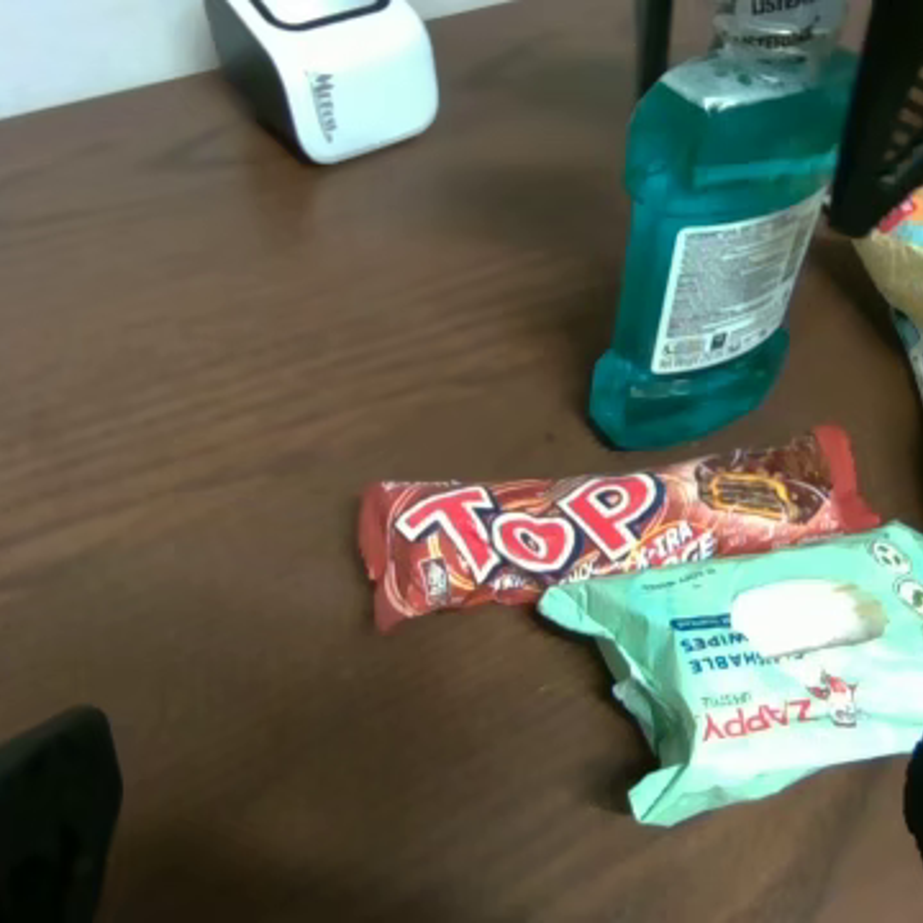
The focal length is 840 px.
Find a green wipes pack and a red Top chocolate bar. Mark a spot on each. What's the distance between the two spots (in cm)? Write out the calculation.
Green wipes pack: at (790, 655), depth ≈ 21.7 cm
Red Top chocolate bar: at (465, 542), depth ≈ 25.6 cm
Difference across the image ≈ 9.1 cm
Depth difference = 25.6 - 21.7 = 3.9 cm
Distance = √(difference across the image² + depth difference²) = √(9.1² + 3.9²) = 9.9 cm
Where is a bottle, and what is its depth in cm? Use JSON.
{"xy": [739, 119], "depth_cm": 23.0}
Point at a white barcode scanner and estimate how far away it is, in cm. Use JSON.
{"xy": [329, 60], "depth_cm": 41.2}
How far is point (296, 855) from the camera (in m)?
0.215
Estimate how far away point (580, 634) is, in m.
0.259
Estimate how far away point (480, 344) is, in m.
0.350
